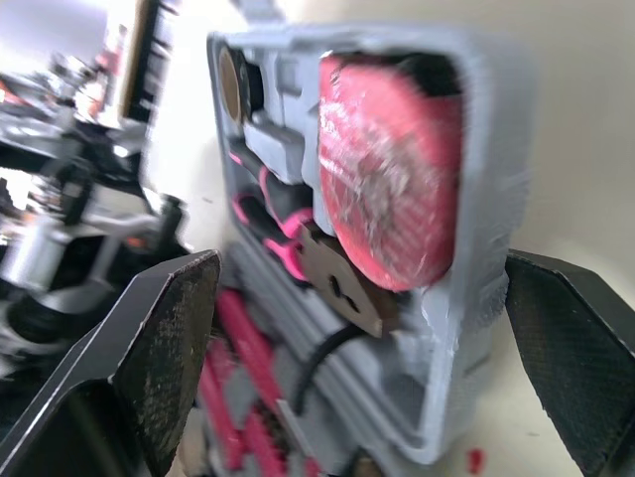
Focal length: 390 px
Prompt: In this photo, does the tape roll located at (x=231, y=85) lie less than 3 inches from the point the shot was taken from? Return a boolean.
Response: False

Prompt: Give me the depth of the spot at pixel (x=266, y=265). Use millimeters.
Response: About 219 millimeters.

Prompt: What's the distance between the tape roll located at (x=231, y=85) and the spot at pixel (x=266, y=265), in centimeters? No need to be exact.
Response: Around 10 centimeters, point to point.

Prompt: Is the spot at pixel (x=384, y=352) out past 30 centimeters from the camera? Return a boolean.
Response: False

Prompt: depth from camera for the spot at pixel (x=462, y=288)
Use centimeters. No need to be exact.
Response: 8 centimeters from the camera.

